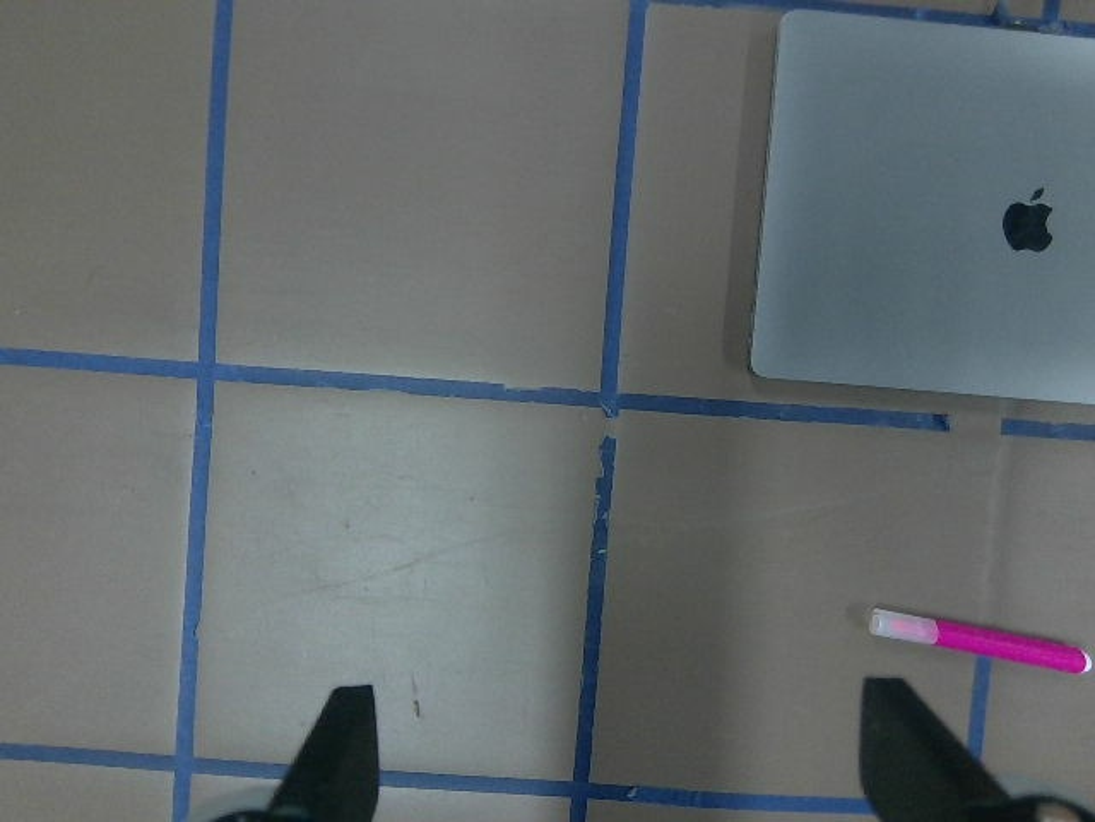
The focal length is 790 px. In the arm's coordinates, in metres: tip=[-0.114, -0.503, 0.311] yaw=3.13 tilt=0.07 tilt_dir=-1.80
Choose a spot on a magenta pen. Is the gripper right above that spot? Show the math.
Magenta pen: pixel (994, 643)
Spot straight below the gripper: (566, 488)
Gap right in the picture ≈ 0.255 m
Gap up in the picture ≈ -0.096 m
Picture right, in the arm's axes = (cos(yaw), sin(yaw)) = (cos(3.13), sin(3.13)) = (-1.000, 0.012)
Picture up, in the arm's axes = (-sin(yaw), cos(yaw)) = (-0.012, -1.000)
Move = gap right * picture right + gap up * picture up = 0.255 * (-1.000, 0.012) + (-0.096) * (-0.012, -1.000) = (-0.254, 0.099) m
Goal = tip + move = (-0.114, -0.503) + (-0.254, 0.099) = (-0.368, -0.404) m
Length of the move = sqrt((-0.254)^2 + 0.099^2) = 0.273 m
Lined up (within 0.02 m)? 0.273 >= 0.02, so no
